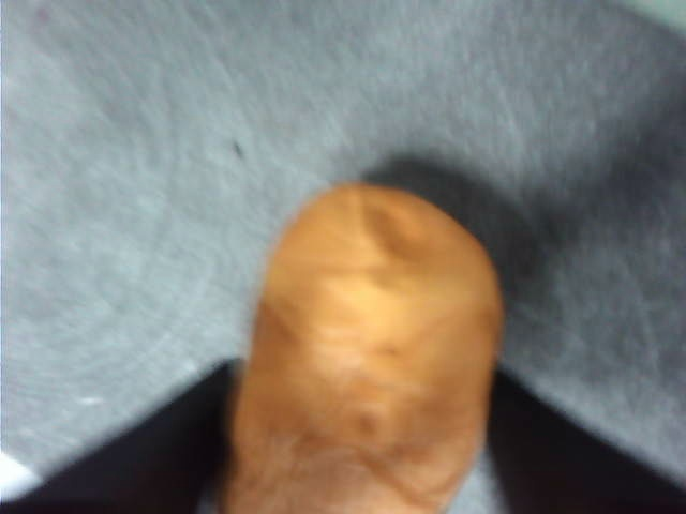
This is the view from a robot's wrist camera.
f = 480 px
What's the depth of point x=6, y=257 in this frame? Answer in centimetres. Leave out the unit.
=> 16.0
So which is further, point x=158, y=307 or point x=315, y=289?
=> point x=158, y=307
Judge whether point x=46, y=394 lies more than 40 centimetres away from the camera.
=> No.
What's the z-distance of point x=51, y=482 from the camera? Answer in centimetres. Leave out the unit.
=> 7.1
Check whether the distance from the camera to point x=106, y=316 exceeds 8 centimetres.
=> Yes.
